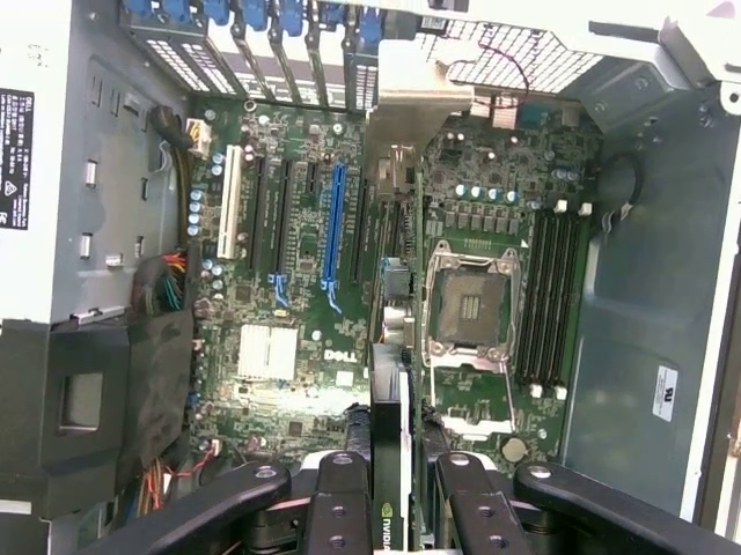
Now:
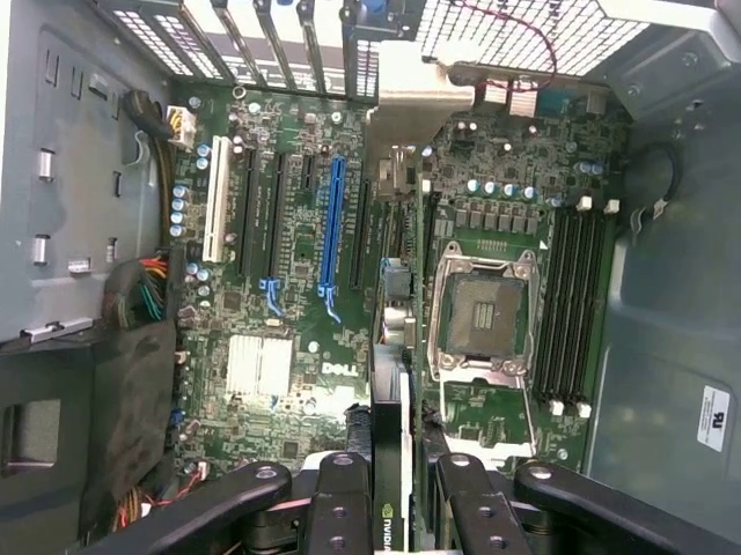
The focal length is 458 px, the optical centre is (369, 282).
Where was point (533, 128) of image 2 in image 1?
[514, 139]
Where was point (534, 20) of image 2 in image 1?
[509, 48]
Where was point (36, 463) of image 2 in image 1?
[82, 427]
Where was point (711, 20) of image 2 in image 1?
[655, 53]
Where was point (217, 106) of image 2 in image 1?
[230, 118]
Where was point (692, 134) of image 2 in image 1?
[652, 146]
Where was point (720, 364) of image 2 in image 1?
[671, 346]
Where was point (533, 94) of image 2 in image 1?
[513, 109]
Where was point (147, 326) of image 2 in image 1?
[170, 314]
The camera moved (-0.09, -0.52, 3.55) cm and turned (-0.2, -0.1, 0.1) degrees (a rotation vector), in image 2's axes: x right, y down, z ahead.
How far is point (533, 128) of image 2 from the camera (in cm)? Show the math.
In image 1: (514, 139)
Lens distortion: small
Corrected for the turn = (514, 139) rotated by (0.2, 0.1, -0.1) degrees = (515, 137)
Shift in x = 515 − 533 = -18 px
Pixels from centre = 515 − 369 = 146 px
Depth = (focal length × move right − pixels from centre × move ahead) / shift = (458 × (-0.09) − 146 × 3.55) / (-18) = (-41.22 − 518.3) / (-18) = -559.52 / (-18) = 31.1 cm
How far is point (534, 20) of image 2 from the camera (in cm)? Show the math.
In image 1: (509, 48)
Lens distortion: small
Corrected for the turn = (509, 48) rotated by (0.2, 0.1, -0.1) degrees = (510, 46)
Shift in y = 46 − 20 = 26 px
Pixels from centre = 46 − 282 = -236 px
Depth = (focal length × move down − pixels from centre × move ahead) / shift = (458 × (-0.52) − (-236) × 3.55) / 26 = (-238.16 − (-837.8)) / 26 = 599.64 / 26 = 23.1 cm
